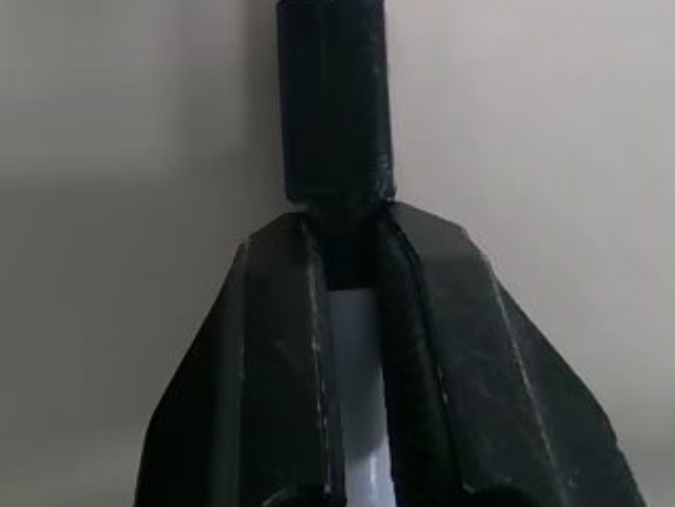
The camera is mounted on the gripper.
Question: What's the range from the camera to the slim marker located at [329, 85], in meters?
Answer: 0.09

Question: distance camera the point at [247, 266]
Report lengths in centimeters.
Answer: 8

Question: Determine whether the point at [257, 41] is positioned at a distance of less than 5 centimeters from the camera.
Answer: No.

